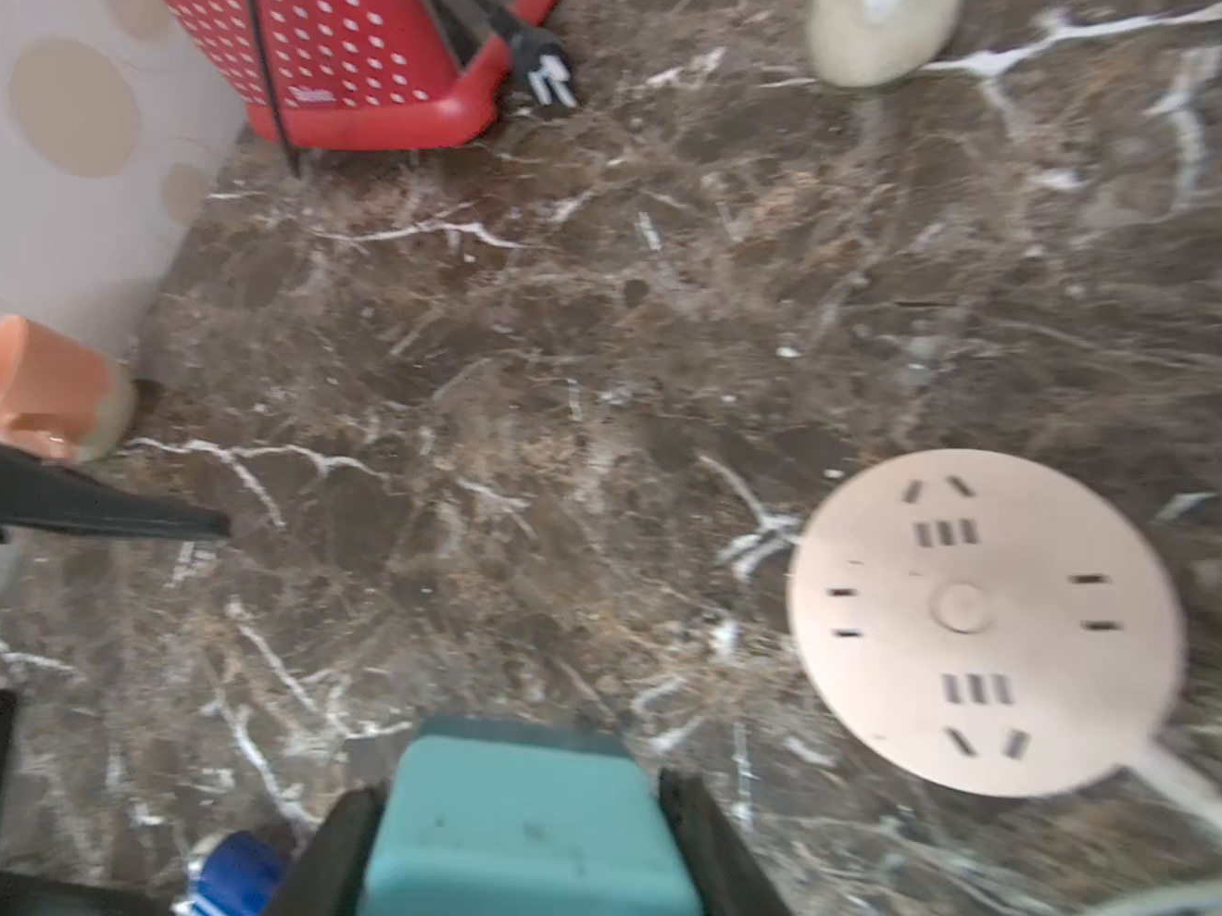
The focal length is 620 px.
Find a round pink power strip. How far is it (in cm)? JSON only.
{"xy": [983, 605], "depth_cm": 19.3}
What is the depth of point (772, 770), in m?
0.232
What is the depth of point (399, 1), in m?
0.352
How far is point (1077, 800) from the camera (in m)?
0.191
